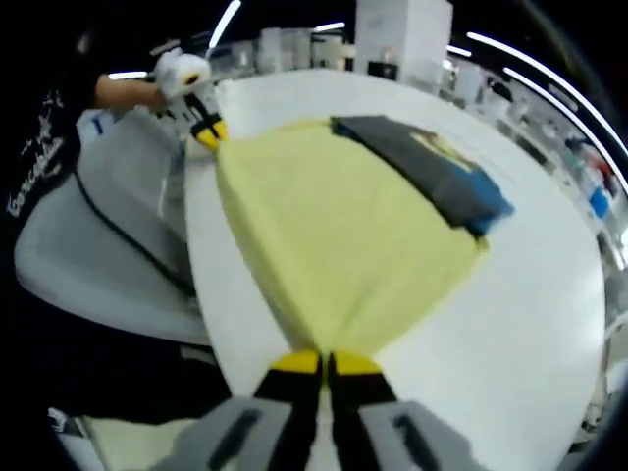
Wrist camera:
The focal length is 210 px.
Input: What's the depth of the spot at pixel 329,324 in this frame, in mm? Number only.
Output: 124
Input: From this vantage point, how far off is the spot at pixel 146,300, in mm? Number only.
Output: 100
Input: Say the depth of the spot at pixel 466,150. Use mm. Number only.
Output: 328
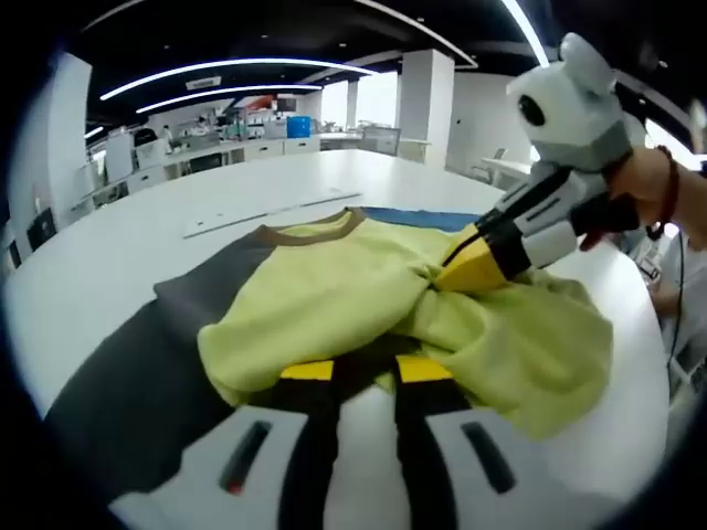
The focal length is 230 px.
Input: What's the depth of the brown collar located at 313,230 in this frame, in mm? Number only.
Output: 256
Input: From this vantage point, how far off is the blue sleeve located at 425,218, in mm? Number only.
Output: 314
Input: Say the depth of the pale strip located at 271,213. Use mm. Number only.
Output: 309
